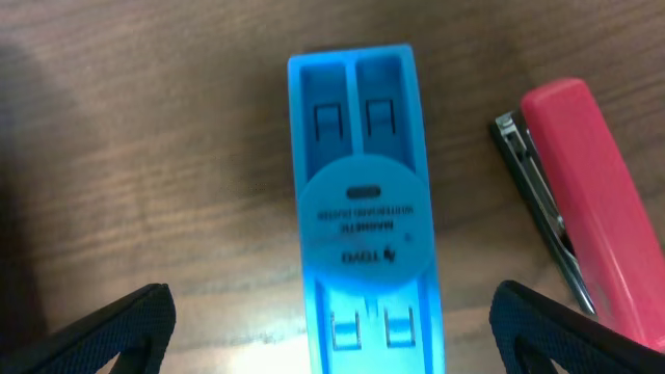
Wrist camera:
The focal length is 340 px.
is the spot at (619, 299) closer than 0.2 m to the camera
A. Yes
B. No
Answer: A
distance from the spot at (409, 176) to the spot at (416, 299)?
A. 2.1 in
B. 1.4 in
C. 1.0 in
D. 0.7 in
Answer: A
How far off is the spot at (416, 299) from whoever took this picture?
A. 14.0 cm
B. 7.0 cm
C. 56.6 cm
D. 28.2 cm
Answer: A
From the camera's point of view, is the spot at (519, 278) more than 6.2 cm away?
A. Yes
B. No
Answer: A
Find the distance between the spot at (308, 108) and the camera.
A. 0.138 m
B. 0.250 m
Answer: A
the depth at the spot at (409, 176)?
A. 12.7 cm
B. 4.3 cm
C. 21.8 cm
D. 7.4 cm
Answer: A
